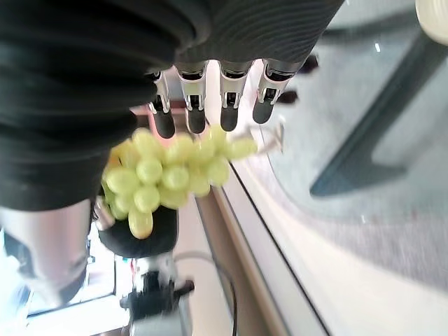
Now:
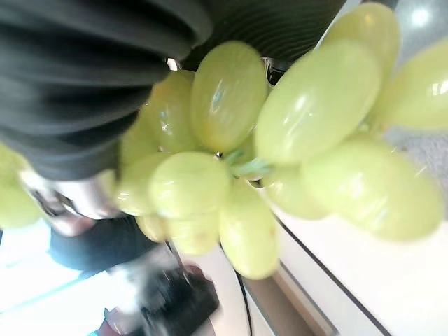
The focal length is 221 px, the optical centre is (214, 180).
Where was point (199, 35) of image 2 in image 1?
on the gripper
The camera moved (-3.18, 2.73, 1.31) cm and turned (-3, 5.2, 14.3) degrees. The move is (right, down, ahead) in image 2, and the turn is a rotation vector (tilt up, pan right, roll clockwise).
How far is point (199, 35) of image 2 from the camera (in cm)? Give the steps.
In image 1: it moves with the camera, so can't triangulate
Depth ≈ 6.4 cm
